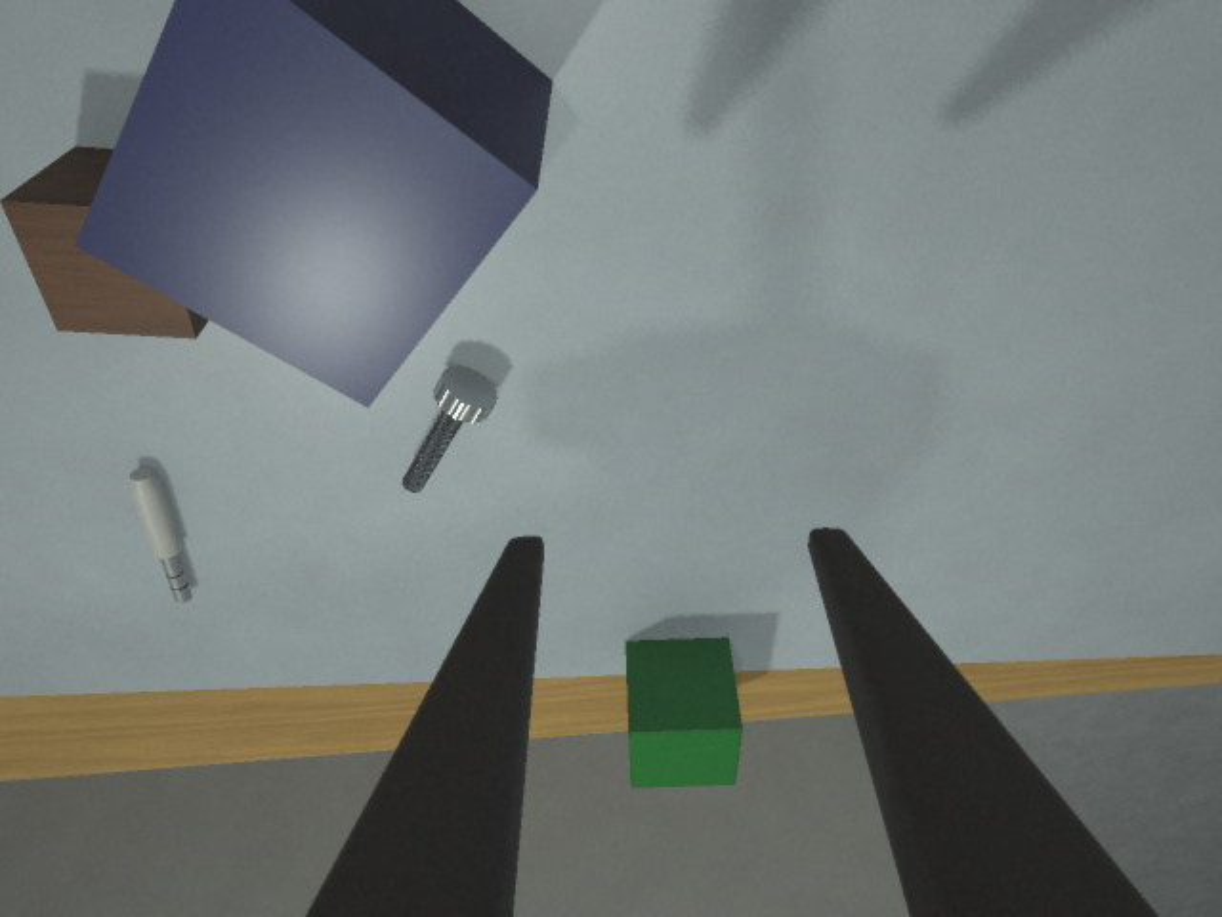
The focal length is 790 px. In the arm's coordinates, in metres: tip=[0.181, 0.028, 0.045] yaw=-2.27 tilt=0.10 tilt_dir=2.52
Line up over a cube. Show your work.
Cube: pixel (77, 274)
Where the gripper would land: (650, 297)
Offset right in the image ≈ -0.142 m
Offset up in the image ≈ 0.032 m
Image right, in the arm's axes = (cos(yaw), sin(yaw)) = (cos(-2.27), sin(-2.27)) = (-0.644, -0.765)
Image up, in the arm's axes = (-sin(yaw), cos(yaw)) = (0.765, -0.644)
Move = offset right × image right + offset up × image up = -0.142 × (-0.644, -0.765) + 0.032 × (0.765, -0.644) = (0.116, 0.088) m
New position = tip + move = (0.181, 0.028) + (0.116, 0.088) = (0.297, 0.116) m
Distance to move = √(0.116² + 0.088²) = 0.146 m
Lined up before the move (within 0.02 m)? 0.146 ≥ 0.02, so no
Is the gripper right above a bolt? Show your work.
Bolt: pixel (459, 405)
Where the gripper would land: (650, 297)
Offset right in the image ≈ -0.060 m
Offset up in the image ≈ -0.024 m
Image right, in the arm's axes = (cos(yaw), sin(yaw)) = (cos(-2.27), sin(-2.27)) = (-0.644, -0.765)
Image up, in the arm's axes = (-sin(yaw), cos(yaw)) = (0.765, -0.644)
Move = offset right × image right + offset up × image up = -0.060 × (-0.644, -0.765) + (-0.024) × (0.765, -0.644) = (0.020, 0.061) m
New position = tip + move = (0.181, 0.028) + (0.020, 0.061) = (0.201, 0.089) m
Distance to move = √(0.020² + 0.061²) = 0.064 m
Lined up (within 0.02 m)? 0.064 ≥ 0.02, so no
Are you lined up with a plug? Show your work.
Plug: pixel (159, 530)
Where the gripper would land: (650, 297)
Offset right in the image ≈ -0.181 m
Offset up in the image ≈ -0.083 m
Image right, in the arm's axes = (cos(yaw), sin(yaw)) = (cos(-2.27), sin(-2.27)) = (-0.644, -0.765)
Image up, in the arm's axes = (-sin(yaw), cos(yaw)) = (0.765, -0.644)
Move = offset right × image right + offset up × image up = -0.181 × (-0.644, -0.765) + (-0.083) × (0.765, -0.644) = (0.053, 0.192) m
New position = tip + move = (0.181, 0.028) + (0.053, 0.192) = (0.234, 0.220) m
Distance to move = √(0.053² + 0.192²) = 0.199 m
Lined up (within 0.02 m)? 0.199 ≥ 0.02, so no
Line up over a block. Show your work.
Block: pixel (321, 172)
Where the gripper would land: (650, 297)
Offset right in the image ≈ -0.063 m
Offset up in the image ≈ 0.067 m
Image right, in the arm's axes = (cos(yaw), sin(yaw)) = (cos(-2.27), sin(-2.27)) = (-0.644, -0.765)
Image up, in the arm's axes = (-sin(yaw), cos(yaw)) = (0.765, -0.644)
Move = offset right × image right + offset up × image up = -0.063 × (-0.644, -0.765) + 0.067 × (0.765, -0.644) = (0.092, 0.005) m
New position = tip + move = (0.181, 0.028) + (0.092, 0.005) = (0.273, 0.033) m
Distance to move = √(0.092² + 0.005²) = 0.092 m
Lined up before the move (within 0.02 m)? 0.092 ≥ 0.02, so no
